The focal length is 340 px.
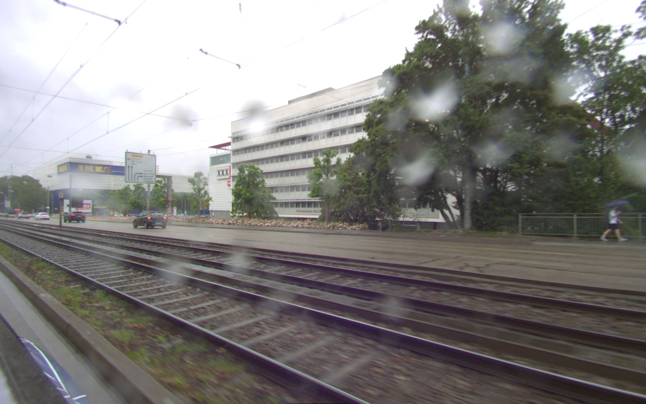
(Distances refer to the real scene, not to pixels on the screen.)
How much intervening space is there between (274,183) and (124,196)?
103 ft

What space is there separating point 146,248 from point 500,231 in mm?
18617

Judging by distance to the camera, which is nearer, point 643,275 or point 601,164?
point 643,275

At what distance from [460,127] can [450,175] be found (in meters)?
3.15

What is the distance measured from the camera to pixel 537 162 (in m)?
17.6

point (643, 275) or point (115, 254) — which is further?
point (115, 254)

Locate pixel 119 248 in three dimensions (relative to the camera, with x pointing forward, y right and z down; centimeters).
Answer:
(1457, -863, 200)

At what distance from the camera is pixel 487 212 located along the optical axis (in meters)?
19.9

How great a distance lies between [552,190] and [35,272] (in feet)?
72.1

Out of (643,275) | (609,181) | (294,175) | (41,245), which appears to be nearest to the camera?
(643,275)

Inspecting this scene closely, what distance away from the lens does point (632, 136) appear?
61.1 ft

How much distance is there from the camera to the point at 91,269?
940 centimetres

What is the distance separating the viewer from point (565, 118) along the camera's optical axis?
16812 millimetres

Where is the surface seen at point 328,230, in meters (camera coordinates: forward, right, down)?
(27.38, 0.83, 2.36)

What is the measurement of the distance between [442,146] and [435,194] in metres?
3.31

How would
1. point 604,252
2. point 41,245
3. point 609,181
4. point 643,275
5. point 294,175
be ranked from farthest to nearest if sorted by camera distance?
1. point 294,175
2. point 609,181
3. point 41,245
4. point 604,252
5. point 643,275

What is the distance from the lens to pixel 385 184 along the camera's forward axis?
75.7 feet

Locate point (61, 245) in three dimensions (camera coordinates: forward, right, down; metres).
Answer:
(15.16, -11.59, 1.96)

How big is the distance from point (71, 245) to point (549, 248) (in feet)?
68.9

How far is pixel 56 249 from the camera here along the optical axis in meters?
14.3

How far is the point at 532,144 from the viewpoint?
1790cm

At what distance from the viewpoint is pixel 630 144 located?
21.3 meters

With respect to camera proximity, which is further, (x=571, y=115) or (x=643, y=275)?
(x=571, y=115)
